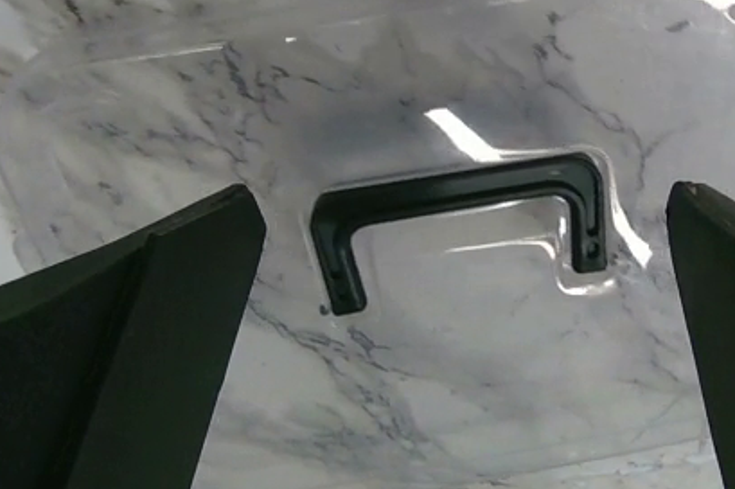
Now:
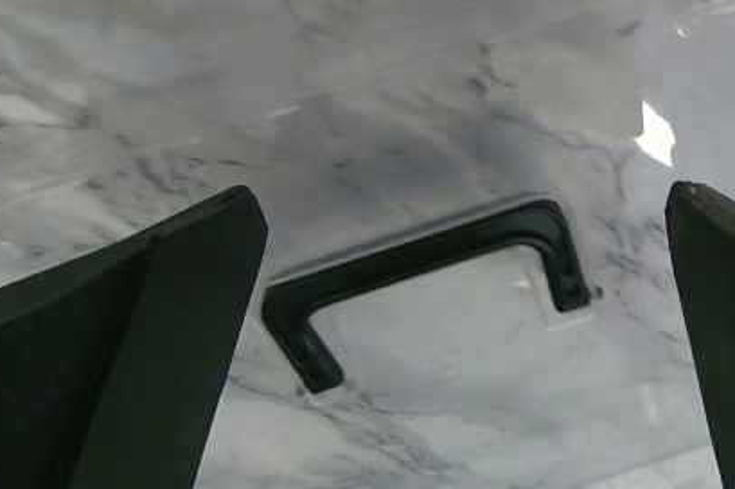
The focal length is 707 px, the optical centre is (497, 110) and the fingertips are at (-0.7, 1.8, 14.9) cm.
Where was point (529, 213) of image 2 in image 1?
[570, 164]
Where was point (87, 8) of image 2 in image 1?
out of view
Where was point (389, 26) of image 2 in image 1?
out of view
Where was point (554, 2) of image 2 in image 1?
out of view
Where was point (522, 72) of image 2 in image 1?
[580, 47]
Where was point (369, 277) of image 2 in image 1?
[415, 202]
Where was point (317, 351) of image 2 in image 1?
[349, 271]
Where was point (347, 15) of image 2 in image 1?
out of view
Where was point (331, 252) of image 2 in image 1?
[386, 172]
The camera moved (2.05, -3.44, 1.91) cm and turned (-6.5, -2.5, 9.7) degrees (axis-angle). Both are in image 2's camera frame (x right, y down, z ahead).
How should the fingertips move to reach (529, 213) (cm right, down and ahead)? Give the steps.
Match in image 1: (570, 164)
Lens distortion: small
Corrected for the turn = (570, 164) rotated by (6.5, 2.5, -9.7) degrees = (602, 68)
Parallax in y = 68 - 213 = -145 px
Pixels from centre = 68 - 110 = -42 px
Depth = (focal length · move down - pixels from centre · move ahead) / parallax = (707 · (-3.44) - (-42) · 1.91) / (-145) = (-2432.08 - (-80.22)) / (-145) = -2351.86 / (-145) = 16.2 cm
Right of the camera = (x - centre x) · depth / focal length = (529 - 497) · 16.2 / 707 = 0.7 cm
Down from the camera = (y - centre y) · depth / focal length = (213 - 110) · 16.2 / 707 = 2.4 cm
From the fingertips = (right, down, depth) - fingertips = (0.7, 2.4, 16.2) - (-0.7, 1.8, 14.9) = (1.4, 0.6, 1.3) cm
Between the fingers? maybe
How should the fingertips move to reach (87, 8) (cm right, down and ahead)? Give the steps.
Match in image 1: out of view, so can't triangulate
Depth ≈ 14.6 cm
Right of the camera = (x - centre x) · depth / focal length = (87 - 497) · 14.6 / 707 = -8.5 cm
Down from the camera = (y - centre y) · depth / focal length = (8 - 110) · 14.6 / 707 = -2.1 cm
From the fingertips = (right, down, depth) - fingertips = (-8.5, -2.1, 14.6) - (-0.7, 1.8, 14.9) = (-7.8, -3.9, -0.3) cm
Between the fingers? no
